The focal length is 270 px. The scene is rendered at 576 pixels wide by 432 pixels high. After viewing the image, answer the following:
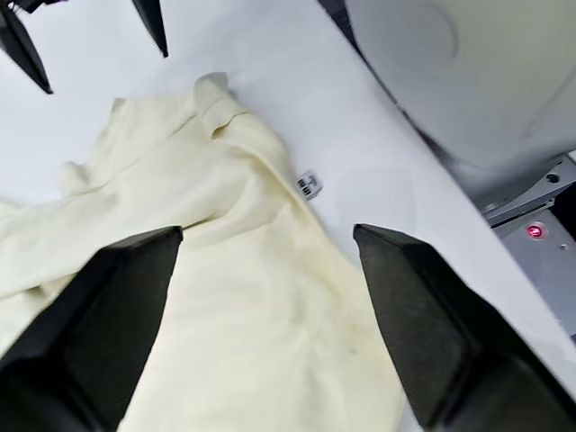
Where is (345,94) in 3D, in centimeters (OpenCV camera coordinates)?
(5.1, -11.1, 22.9)

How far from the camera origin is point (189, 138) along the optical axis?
0.833 ft

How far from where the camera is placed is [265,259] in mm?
188

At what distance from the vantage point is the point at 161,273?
0.284 feet

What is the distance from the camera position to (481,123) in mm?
118

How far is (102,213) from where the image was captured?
0.25m

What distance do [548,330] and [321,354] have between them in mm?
113

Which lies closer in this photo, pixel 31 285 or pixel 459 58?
pixel 459 58

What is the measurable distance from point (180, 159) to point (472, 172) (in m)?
0.23

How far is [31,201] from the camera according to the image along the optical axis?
11.69 inches

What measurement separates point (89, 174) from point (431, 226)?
32.1 centimetres

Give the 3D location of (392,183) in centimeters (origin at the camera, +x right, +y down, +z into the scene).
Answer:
(7.5, -2.9, 18.7)

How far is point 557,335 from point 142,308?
0.600 ft

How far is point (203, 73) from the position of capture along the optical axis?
0.30 metres

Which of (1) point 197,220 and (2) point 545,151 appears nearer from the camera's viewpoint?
(2) point 545,151

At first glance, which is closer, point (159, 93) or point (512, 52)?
point (512, 52)

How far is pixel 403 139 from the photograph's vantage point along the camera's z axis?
7.75 inches

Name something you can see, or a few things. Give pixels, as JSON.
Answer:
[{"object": "T-shirt", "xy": [208, 269]}]
